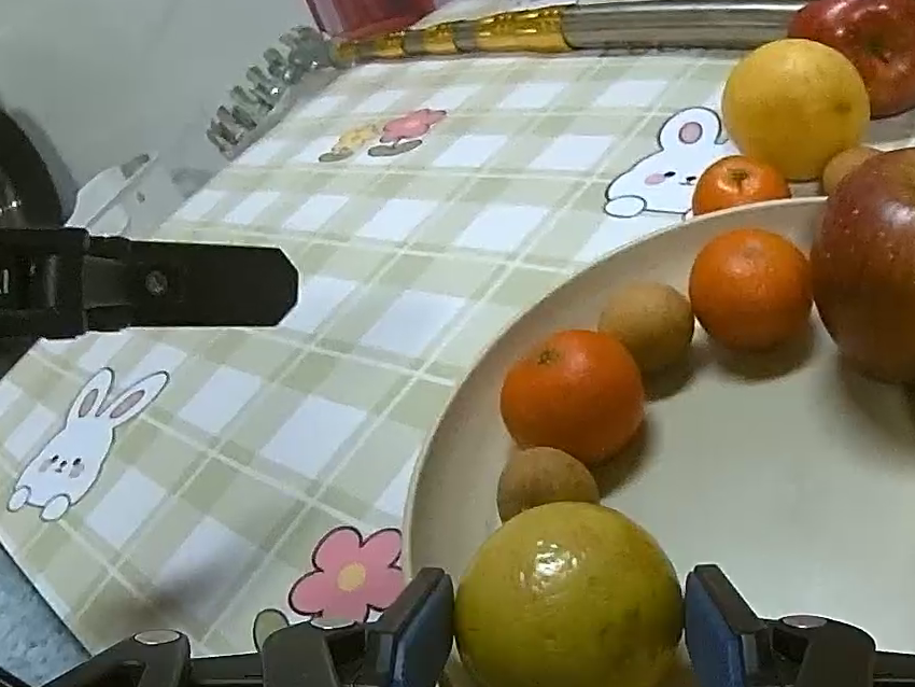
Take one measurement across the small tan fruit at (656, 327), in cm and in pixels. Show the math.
True size ≈ 2.8 cm
Edges: (618, 288), (684, 355)
Apparent size = √((684 - 618)² + (355 - 288)²) = 94 px
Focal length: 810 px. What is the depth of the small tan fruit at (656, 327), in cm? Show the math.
Distance = focal length · true size / apparent size = 810 · 2.8 / 94 = 24.1 cm
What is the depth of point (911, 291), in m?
0.177
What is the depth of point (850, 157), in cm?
27.3
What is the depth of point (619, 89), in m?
0.420
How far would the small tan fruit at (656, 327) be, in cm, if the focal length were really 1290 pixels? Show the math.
Distance = focal length · true size / apparent size = 1290 · 2.8 / 94 = 38.4 cm
